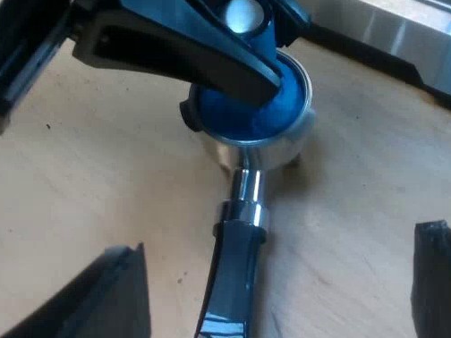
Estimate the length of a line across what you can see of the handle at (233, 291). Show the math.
True span ≈ 2.1 cm
Opposite edges: (207, 286), (253, 295)
Span in pixels = √((253 - 207)² + (295 - 286)²) = 47 px
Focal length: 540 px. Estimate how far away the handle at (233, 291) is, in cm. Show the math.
Depth = focal length × true span / span in pixels = 540 × 2.1 / 47 = 24.1 cm
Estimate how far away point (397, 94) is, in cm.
34.3
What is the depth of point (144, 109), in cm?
34.4
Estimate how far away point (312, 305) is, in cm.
26.5
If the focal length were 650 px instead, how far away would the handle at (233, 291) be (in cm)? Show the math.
Depth = focal length × true span / span in pixels = 650 × 2.1 / 47 = 29.0 cm
